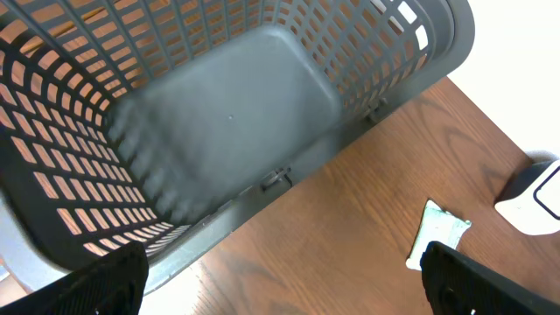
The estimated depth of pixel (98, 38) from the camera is 12.9 inches.
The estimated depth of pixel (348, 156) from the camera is 20.7 inches.
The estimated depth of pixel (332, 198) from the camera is 19.8 inches.
